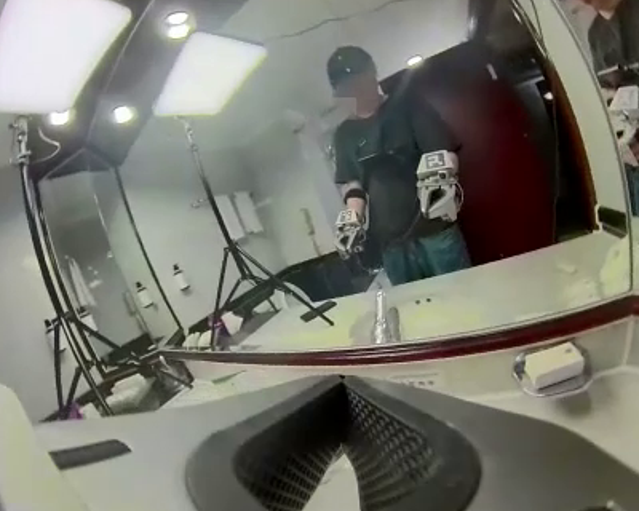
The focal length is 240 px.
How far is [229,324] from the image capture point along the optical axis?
127.0 cm

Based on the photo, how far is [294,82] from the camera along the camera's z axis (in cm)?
152.1

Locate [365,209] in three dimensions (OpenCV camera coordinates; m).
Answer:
(0.191, -0.193, 0.990)

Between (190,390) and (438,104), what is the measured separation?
187.6 cm

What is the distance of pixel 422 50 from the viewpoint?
1.23 m

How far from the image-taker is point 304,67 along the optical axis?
4.568 feet

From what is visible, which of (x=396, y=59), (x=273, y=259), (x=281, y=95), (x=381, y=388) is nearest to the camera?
(x=381, y=388)

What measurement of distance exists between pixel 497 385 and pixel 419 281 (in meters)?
0.64

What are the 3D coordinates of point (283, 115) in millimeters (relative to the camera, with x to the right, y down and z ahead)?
(-314, -1159, 1833)

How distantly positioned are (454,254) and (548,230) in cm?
91.6

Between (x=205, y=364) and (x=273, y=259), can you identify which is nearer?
(x=205, y=364)

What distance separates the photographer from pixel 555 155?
102.2 centimetres

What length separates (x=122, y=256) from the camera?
47.20 inches

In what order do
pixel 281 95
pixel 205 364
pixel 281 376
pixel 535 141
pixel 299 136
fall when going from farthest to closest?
1. pixel 299 136
2. pixel 281 95
3. pixel 535 141
4. pixel 205 364
5. pixel 281 376

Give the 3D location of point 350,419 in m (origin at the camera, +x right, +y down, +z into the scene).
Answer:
(0.013, 0.074, 0.096)

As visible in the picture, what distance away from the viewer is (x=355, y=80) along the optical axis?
0.78 metres

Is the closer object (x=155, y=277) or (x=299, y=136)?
(x=155, y=277)

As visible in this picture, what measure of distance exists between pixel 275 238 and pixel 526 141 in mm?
2027

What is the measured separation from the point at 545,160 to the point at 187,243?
2.34 metres

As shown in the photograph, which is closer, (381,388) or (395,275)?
(381,388)

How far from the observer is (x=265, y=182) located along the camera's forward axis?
2042 millimetres

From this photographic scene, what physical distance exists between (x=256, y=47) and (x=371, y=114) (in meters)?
0.50

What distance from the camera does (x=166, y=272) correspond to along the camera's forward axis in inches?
52.97
